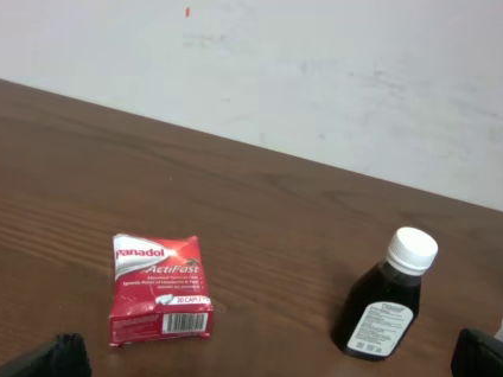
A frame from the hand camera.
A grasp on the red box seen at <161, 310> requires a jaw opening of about 64 millimeters.
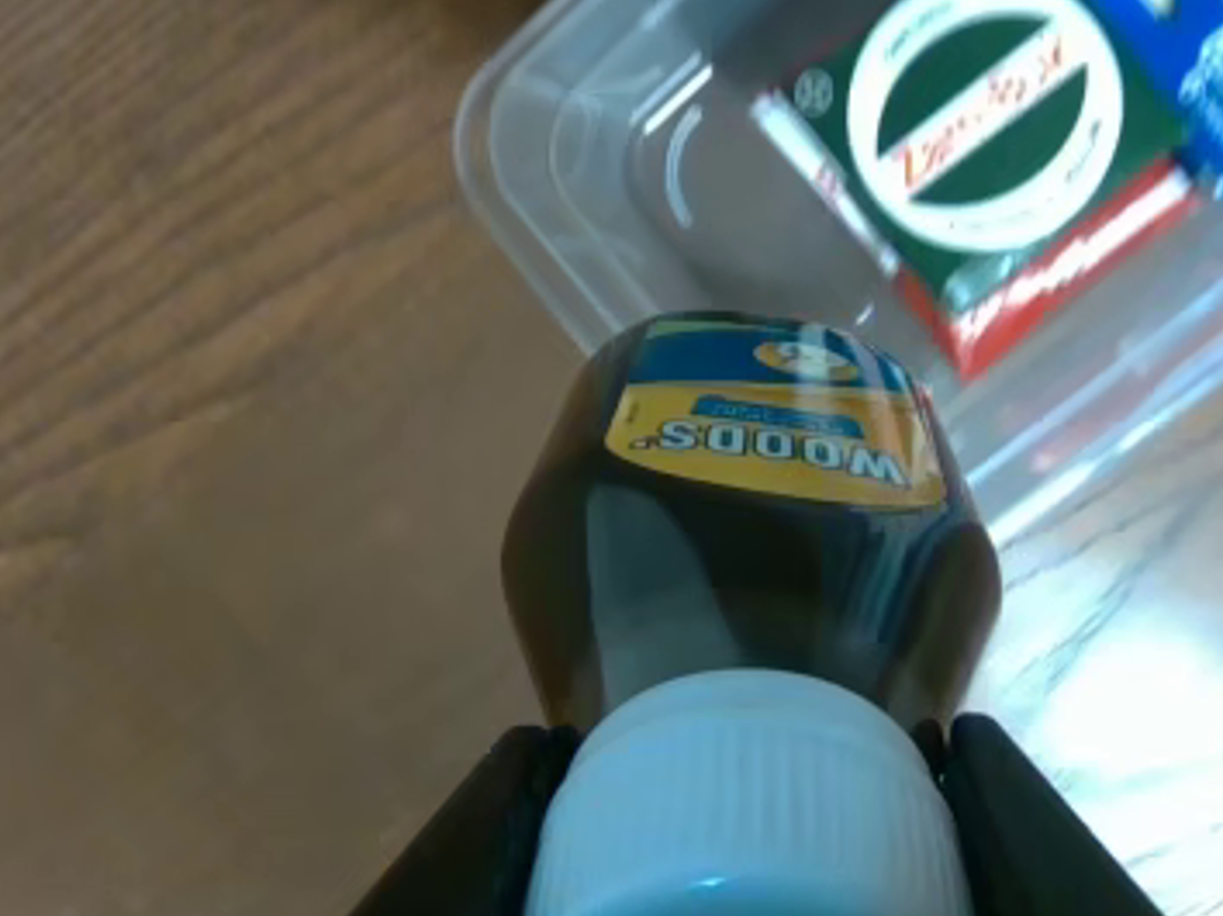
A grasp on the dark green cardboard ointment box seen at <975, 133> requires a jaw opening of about 67 millimeters.
